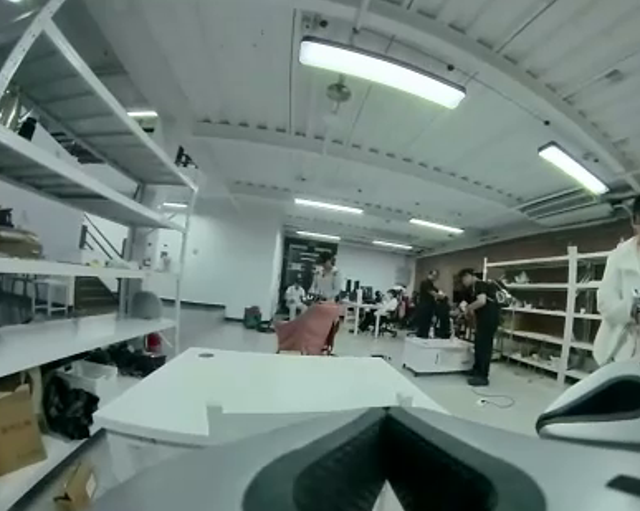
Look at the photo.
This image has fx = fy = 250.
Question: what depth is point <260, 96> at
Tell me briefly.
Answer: The depth is 2.62 meters.

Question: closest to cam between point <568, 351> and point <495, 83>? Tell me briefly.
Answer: Point <495, 83> is closer.

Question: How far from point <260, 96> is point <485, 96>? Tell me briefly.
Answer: Straight line: 2.30 meters.

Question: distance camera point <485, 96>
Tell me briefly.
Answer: Around 1.78 meters.

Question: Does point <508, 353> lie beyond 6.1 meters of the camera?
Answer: No

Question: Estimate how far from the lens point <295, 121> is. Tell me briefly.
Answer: It's 2.98 meters away.

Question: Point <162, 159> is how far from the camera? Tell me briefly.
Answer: The depth is 1.80 meters.

